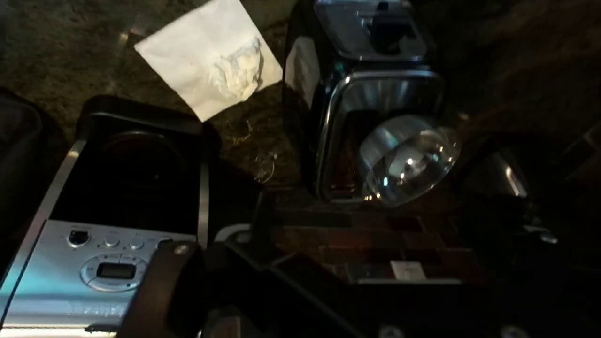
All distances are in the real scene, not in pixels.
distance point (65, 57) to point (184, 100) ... 16.0 cm
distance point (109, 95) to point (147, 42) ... 11.2 cm
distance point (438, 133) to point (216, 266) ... 29.6 cm
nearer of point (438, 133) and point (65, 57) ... Point (438, 133)
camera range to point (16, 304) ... 31.0 cm
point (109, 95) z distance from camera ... 51.4 cm
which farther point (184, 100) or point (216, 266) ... Point (184, 100)
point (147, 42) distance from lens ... 46.4 cm
